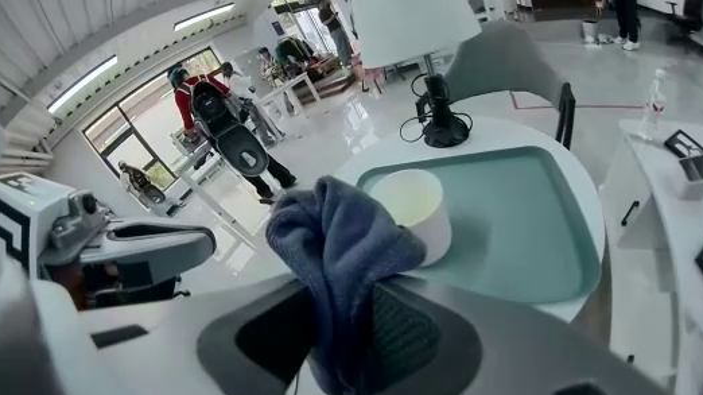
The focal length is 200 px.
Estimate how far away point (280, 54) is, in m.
4.386
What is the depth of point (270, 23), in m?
4.399
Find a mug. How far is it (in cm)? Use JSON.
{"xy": [420, 213], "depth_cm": 18.4}
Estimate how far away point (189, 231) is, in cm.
13.5
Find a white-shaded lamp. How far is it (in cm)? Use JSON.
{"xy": [420, 18], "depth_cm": 22.3}
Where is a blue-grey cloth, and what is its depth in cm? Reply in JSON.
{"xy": [336, 246], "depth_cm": 9.7}
